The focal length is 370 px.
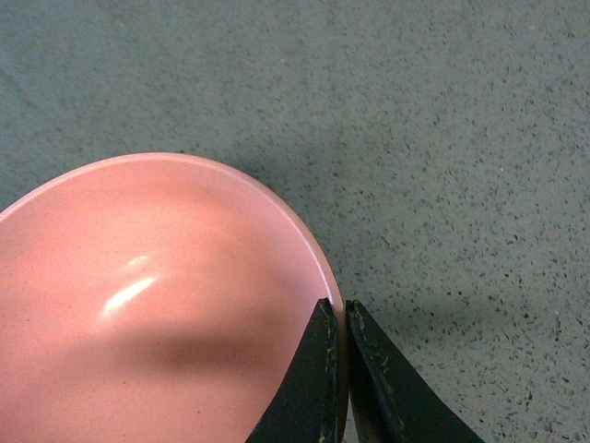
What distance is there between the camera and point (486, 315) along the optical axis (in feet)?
0.587

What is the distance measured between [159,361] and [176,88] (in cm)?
19.9

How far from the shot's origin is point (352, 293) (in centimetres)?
19.2

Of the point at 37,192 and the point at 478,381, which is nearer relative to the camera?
the point at 37,192

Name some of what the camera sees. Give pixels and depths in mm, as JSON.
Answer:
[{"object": "bowl", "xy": [139, 295], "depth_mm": 151}]

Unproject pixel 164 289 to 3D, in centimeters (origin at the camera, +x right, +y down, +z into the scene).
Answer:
(-5.4, 2.6, 15.1)

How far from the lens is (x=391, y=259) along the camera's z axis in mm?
196

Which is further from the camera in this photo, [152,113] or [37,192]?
[152,113]

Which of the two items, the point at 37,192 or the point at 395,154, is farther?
the point at 395,154

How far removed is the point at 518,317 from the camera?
0.177 metres

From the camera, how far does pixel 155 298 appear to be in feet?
0.494

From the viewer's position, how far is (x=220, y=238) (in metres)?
0.143

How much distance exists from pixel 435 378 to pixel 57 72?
344mm

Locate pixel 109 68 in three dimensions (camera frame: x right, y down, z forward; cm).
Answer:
(-14.6, -12.3, 28.5)

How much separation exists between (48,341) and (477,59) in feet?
0.930

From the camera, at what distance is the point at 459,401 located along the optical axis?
16.6 cm

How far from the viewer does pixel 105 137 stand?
10.13 inches

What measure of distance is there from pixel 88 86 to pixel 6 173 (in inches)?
3.41
